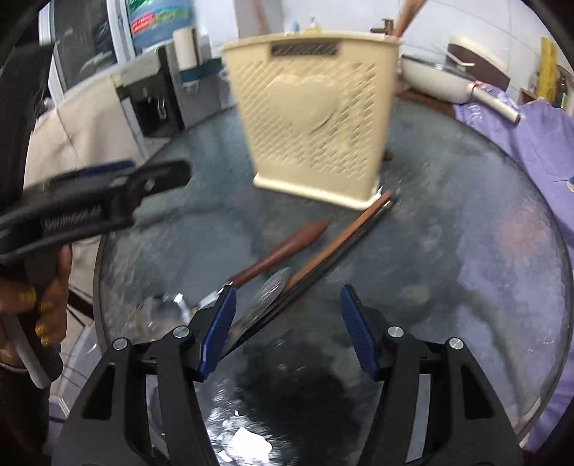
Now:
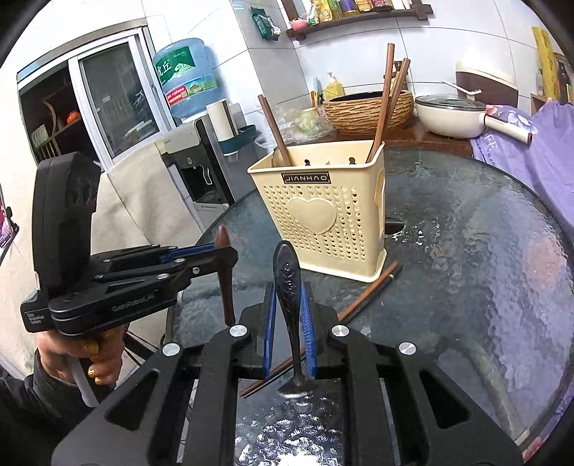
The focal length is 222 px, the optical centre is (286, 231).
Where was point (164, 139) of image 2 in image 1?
[121, 71]
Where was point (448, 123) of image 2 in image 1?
[434, 82]
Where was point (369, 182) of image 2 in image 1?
[393, 63]
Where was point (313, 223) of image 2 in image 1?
[299, 117]
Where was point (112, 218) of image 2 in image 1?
[58, 158]
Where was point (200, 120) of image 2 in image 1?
[163, 48]
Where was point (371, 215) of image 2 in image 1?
[385, 111]
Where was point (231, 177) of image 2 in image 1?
[188, 110]
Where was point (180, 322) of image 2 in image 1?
[112, 263]
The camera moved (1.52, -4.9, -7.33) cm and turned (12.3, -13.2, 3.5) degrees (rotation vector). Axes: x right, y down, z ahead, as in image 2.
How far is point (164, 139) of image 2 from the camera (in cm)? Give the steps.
In image 1: (121, 71)
Lens distortion: too large to triangulate
Estimated depth ≈ 91.7 cm
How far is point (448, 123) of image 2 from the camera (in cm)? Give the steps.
In image 1: (434, 82)
Lens distortion: too large to triangulate
Estimated depth ≈ 49.4 cm
